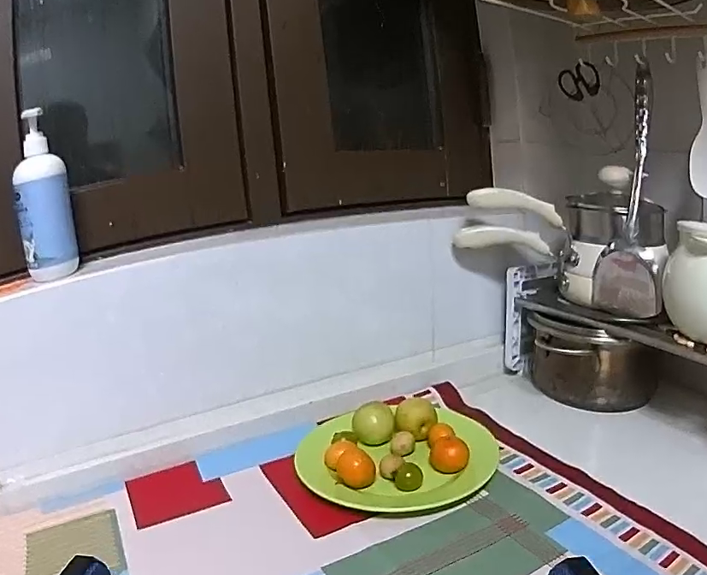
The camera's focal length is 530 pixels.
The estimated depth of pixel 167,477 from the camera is 531 mm.
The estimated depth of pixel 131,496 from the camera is 499 mm.
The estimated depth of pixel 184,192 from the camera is 607 mm.
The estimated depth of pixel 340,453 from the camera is 517 mm.
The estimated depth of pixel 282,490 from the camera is 513 mm.
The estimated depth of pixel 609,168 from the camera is 650 mm.
